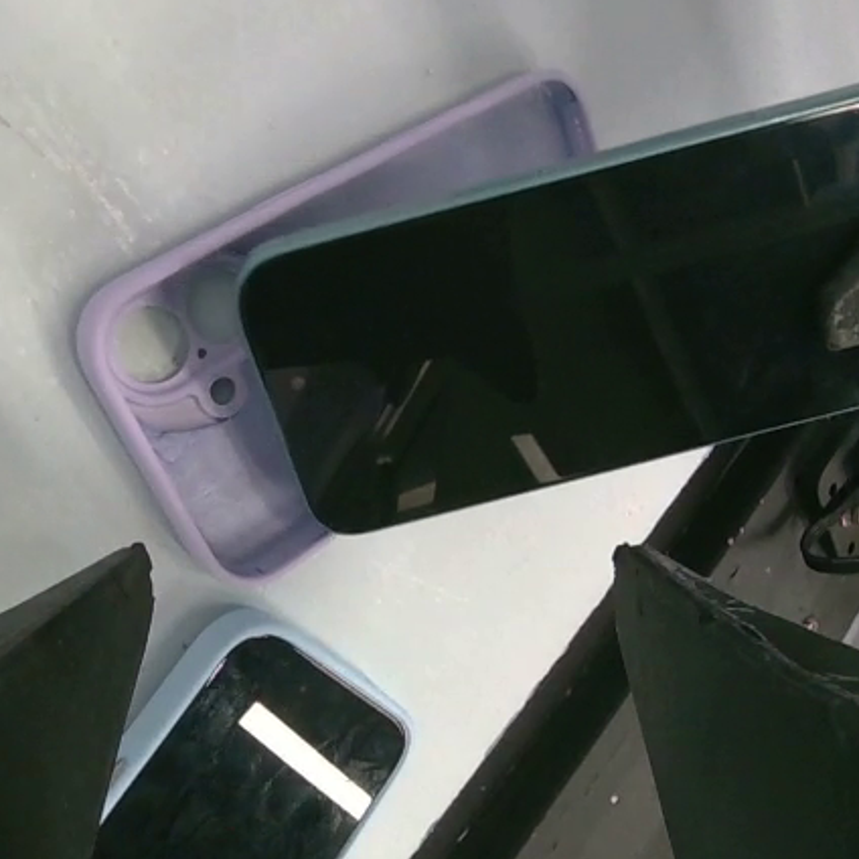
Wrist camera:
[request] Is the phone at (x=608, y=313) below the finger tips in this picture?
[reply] No.
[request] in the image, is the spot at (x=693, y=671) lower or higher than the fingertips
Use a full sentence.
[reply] In the image, the spot at (x=693, y=671) appears lower than the fingertips.
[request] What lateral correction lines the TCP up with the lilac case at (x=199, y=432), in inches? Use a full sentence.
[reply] Lining my fingers up with the lilac case takes a sideways move of 1.5 inches left.
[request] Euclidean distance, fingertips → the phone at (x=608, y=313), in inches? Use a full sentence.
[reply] Right now, the phone at (x=608, y=313) is 2.6 inches from the gripper tips.
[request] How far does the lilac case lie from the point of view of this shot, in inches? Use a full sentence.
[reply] The estimated depth of the lilac case from the camera is 6.8 inches.
